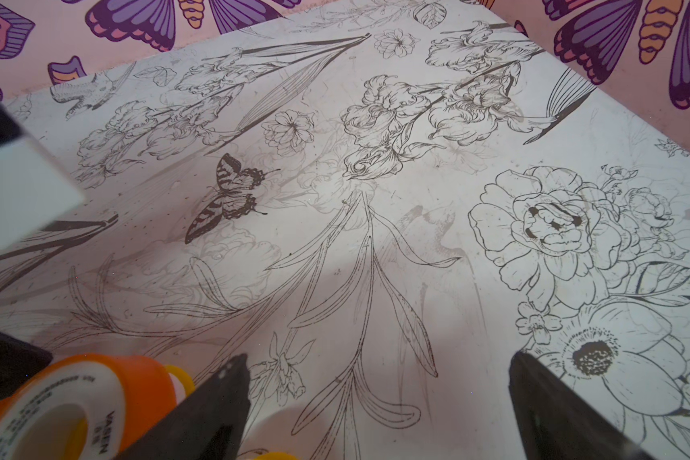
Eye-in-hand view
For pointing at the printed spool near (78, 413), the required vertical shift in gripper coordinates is down.
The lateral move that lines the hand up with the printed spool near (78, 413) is 13.7 cm to the left.
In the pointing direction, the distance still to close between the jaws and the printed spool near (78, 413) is 0.9 cm.
